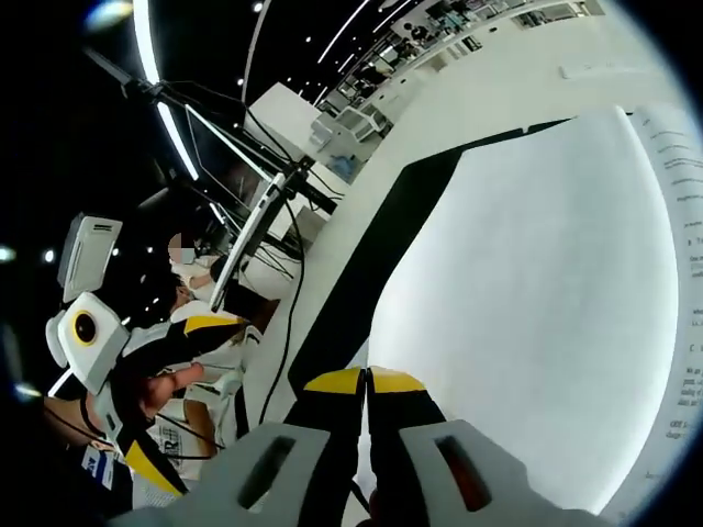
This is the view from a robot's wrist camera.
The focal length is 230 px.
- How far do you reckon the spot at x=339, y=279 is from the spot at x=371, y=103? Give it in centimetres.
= 297
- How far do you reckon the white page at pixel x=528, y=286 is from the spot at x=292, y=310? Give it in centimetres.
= 31
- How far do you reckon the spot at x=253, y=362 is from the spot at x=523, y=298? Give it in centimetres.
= 42
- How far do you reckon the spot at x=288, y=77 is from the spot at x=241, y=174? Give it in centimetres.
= 528
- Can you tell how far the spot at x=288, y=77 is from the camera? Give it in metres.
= 3.59
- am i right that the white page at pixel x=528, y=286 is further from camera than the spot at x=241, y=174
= Nope.
